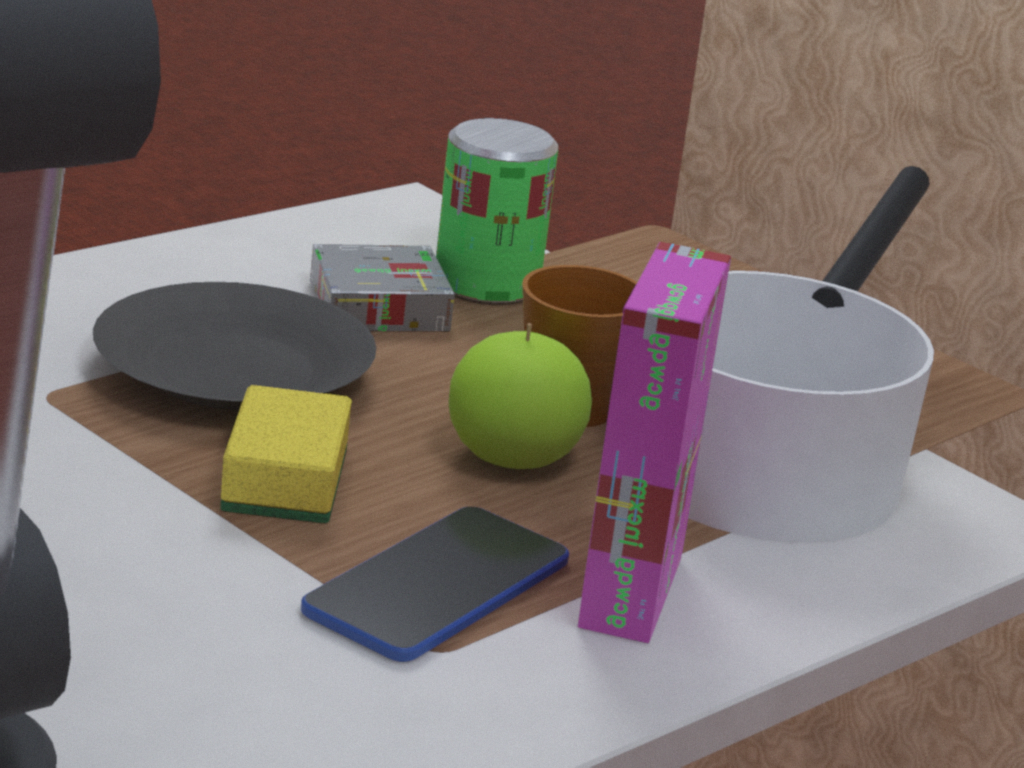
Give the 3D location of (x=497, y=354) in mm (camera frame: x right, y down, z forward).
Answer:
(-8, -17, 1325)

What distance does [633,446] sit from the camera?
45.44 inches

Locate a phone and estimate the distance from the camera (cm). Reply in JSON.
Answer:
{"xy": [434, 583], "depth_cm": 121.2}

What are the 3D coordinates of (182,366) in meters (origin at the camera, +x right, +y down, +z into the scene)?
(-0.202, -0.011, 1.422)

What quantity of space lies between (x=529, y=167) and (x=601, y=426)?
0.671ft

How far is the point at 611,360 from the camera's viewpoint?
139.5 centimetres

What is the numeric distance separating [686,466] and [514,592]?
4.47 inches

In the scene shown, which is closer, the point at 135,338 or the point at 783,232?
the point at 135,338

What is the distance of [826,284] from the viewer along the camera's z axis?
141.8 cm

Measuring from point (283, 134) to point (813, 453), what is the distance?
10.798 ft

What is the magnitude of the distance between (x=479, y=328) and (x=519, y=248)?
0.208ft

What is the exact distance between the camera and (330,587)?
119.7cm

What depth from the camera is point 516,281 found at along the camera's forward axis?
5.130 ft

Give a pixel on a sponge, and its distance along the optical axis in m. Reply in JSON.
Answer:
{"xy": [286, 454], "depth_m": 1.267}

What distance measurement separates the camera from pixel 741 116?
192.4cm

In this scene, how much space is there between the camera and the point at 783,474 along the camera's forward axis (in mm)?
1295

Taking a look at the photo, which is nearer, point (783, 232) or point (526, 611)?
point (526, 611)

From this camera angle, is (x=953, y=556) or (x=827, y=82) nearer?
(x=953, y=556)

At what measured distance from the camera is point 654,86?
5.020m
